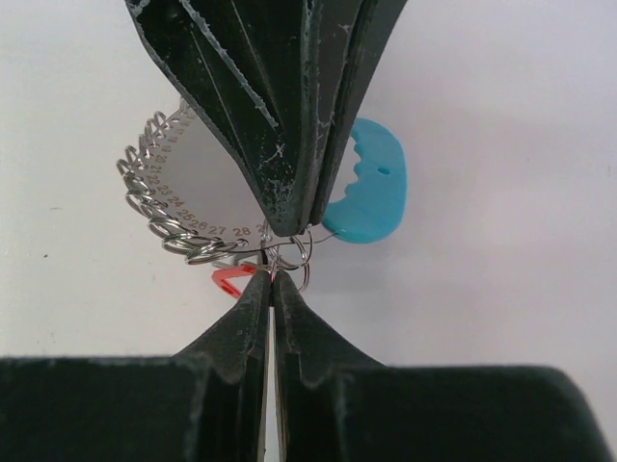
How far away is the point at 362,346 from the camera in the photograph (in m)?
0.283

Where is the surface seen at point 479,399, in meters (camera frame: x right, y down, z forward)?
(0.013, 0.013, 0.033)

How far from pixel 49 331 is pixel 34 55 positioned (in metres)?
0.149

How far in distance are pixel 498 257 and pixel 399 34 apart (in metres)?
0.196

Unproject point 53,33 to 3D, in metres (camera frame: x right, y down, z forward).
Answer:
(-0.141, -0.110, 0.217)

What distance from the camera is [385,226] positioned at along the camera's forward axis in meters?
0.180

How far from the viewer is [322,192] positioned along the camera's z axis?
12.7 centimetres

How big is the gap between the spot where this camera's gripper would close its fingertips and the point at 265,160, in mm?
47

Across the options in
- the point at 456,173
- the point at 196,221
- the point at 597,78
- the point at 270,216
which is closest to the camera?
the point at 270,216

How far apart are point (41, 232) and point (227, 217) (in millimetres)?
107

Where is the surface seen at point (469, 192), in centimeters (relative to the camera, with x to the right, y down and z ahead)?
(12.9, -3.1, 34.4)

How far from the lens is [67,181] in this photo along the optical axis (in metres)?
0.213

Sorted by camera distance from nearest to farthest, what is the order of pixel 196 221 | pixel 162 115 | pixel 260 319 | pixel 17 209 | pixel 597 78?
pixel 260 319 < pixel 196 221 < pixel 17 209 < pixel 162 115 < pixel 597 78

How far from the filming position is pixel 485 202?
0.350 m

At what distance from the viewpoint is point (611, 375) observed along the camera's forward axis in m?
0.395

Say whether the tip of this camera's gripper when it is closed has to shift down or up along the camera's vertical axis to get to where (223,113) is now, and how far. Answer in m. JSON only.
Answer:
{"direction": "up", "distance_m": 0.052}

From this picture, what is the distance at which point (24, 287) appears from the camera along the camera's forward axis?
7.82 inches

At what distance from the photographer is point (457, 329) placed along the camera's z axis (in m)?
0.322

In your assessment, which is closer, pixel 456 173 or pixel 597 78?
pixel 456 173

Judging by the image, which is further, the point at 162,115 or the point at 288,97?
the point at 162,115

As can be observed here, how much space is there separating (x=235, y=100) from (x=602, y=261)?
0.422m

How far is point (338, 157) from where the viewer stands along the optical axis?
12.1 centimetres

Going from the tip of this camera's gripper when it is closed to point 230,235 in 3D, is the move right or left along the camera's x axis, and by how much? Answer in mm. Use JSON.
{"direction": "left", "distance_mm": 19}

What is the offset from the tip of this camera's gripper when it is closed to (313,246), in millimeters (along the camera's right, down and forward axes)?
(17, -7, 126)

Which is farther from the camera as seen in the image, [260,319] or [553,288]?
[553,288]

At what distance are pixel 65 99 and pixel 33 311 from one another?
11.5 cm

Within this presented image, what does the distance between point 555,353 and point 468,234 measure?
5.32 inches
